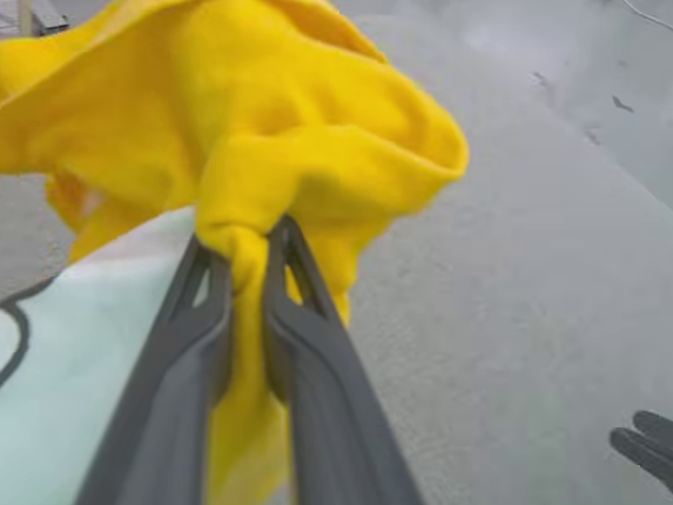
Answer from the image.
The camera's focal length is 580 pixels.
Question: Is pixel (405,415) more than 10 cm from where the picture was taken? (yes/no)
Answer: yes

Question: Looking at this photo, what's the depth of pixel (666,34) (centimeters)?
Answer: 188.9 cm

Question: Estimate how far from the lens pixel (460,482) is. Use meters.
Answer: 0.303 m

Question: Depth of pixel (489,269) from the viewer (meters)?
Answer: 0.404 m

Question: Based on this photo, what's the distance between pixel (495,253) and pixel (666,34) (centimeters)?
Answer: 185.4 cm

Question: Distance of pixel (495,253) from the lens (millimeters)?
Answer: 417 mm

